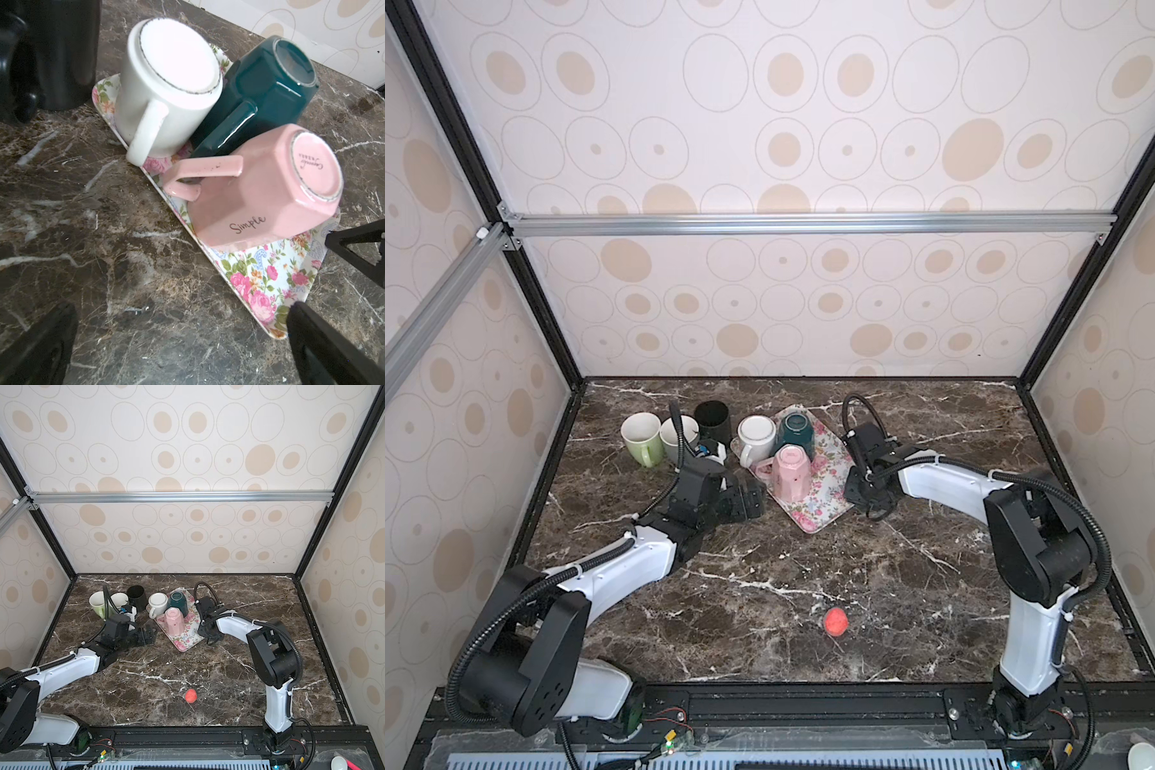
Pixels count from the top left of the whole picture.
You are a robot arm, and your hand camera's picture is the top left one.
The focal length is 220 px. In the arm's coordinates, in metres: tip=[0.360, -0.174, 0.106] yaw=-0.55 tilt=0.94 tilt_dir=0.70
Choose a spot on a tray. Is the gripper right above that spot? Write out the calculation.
Tray: pixel (266, 283)
Where the gripper would land: (131, 306)
Gap right in the picture ≈ 0.142 m
Gap up in the picture ≈ 0.017 m
Picture right, in the arm's axes = (cos(yaw), sin(yaw)) = (cos(-0.55), sin(-0.55)) = (0.853, -0.523)
Picture up, in the arm's axes = (-sin(yaw), cos(yaw)) = (0.523, 0.853)
Move = gap right × picture right + gap up × picture up = 0.142 × (0.853, -0.523) + 0.017 × (0.523, 0.853) = (0.130, -0.060) m
New position = tip + move = (0.360, -0.174) + (0.130, -0.060) = (0.490, -0.234) m
Length of the move = √(0.130² + (-0.060)²) = 0.143 m
Lined up (within 0.02 m)? 0.143 ≥ 0.02, so no
